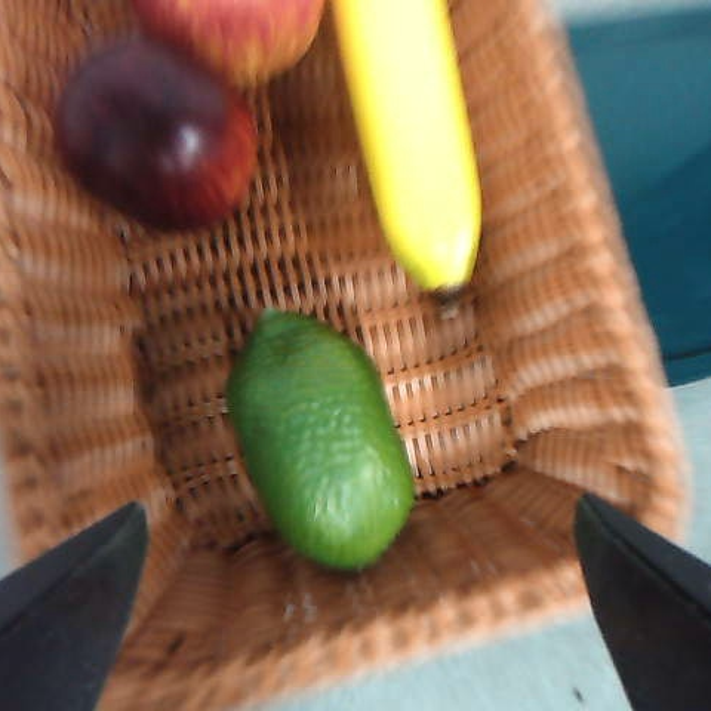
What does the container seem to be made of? Woven wicker
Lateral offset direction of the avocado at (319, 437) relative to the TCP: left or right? left
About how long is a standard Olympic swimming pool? An Olympic swimming pool is about 50 metres long.
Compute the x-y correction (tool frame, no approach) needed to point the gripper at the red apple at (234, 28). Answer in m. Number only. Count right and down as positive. [-0.042, -0.093]
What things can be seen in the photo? A basket, a green fruit, a long yellow fruit, a dark red-purple fruit, a red and yellow fruit, and two dark gripper fingers
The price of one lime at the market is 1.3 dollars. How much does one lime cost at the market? One lime costs 1.3 dollars.
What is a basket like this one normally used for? Holding or carrying things
